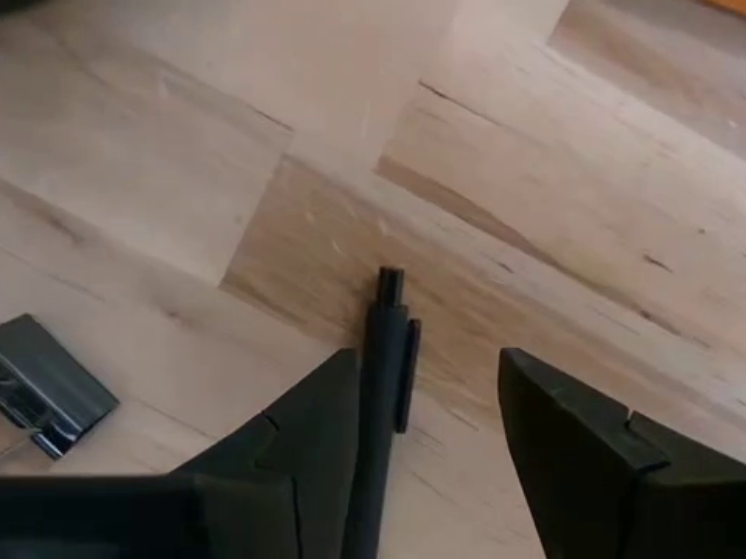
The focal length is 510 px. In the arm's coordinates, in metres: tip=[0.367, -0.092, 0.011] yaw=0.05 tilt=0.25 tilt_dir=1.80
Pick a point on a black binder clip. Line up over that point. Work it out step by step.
Black binder clip: at (28, 390)
Where the gripper would land: (434, 346)
Gap right in the picture ~ -0.094 m
Gap up in the picture ~ -0.008 m
Picture right, in the arm's axes = (cos(yaw), sin(yaw)) = (cos(0.05), sin(0.05)) = (0.999, 0.050)
Picture up, in the arm's axes = (-sin(yaw), cos(yaw)) = (-0.050, 0.999)
Move = gap right * picture right + gap up * picture up = -0.094 * (0.999, 0.050) + (-0.008) * (-0.050, 0.999) = (-0.094, -0.013) m
Target = tip + move = (0.367, -0.092) + (-0.094, -0.013) = (0.273, -0.105) m
Distance to move = sqrt((-0.094)**2 + (-0.013)**2) = 0.095 m
Lined up to begin with (within 0.02 m)? 0.095 >= 0.02, so no
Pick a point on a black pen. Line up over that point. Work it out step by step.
Black pen: at (386, 350)
Where the gripper would land: (434, 346)
Gap right in the picture ~ -0.012 m
Gap up in the picture ~ 0.000 m
Picture right, in the arm's axes = (cos(yaw), sin(yaw)) = (cos(0.05), sin(0.05)) = (0.999, 0.050)
Picture up, in the arm's axes = (-sin(yaw), cos(yaw)) = (-0.050, 0.999)
Move = gap right * picture right + gap up * picture up = -0.012 * (0.999, 0.050) + 0.000 * (-0.050, 0.999) = (-0.012, -0.001) m
Target = tip + move = (0.367, -0.092) + (-0.012, -0.001) = (0.355, -0.093) m
Distance to move = sqrt((-0.012)**2 + (-0.001)**2) = 0.012 m
Lined up to begin with (within 0.02 m)? 0.012 < 0.02, so yes
